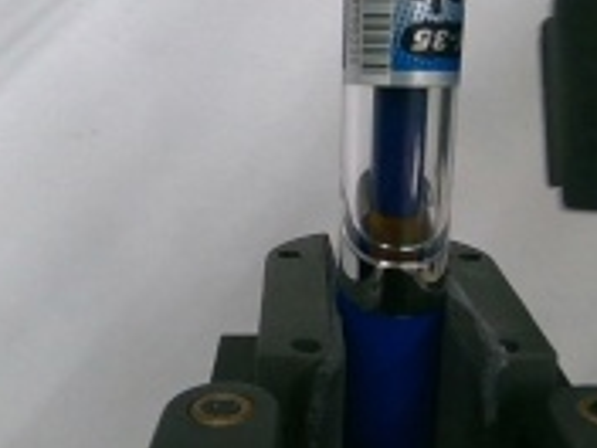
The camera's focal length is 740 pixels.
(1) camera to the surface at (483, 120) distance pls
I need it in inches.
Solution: 8 inches
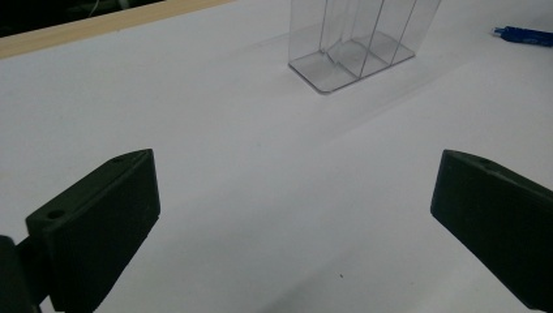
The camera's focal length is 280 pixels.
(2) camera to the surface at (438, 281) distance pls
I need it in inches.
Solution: 6 inches
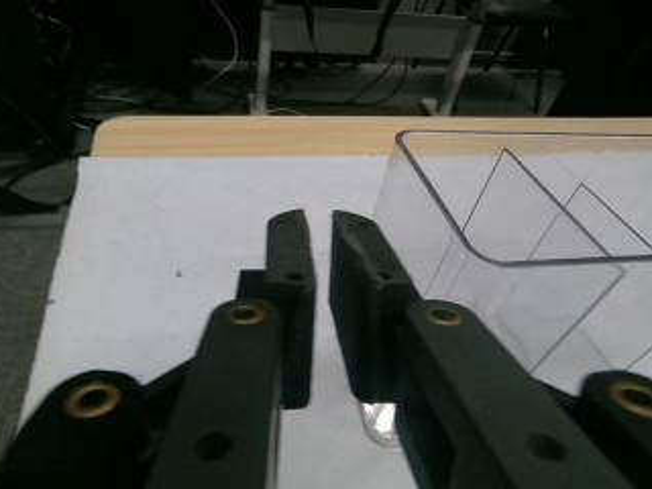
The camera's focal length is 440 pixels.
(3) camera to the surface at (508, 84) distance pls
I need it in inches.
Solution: 87 inches
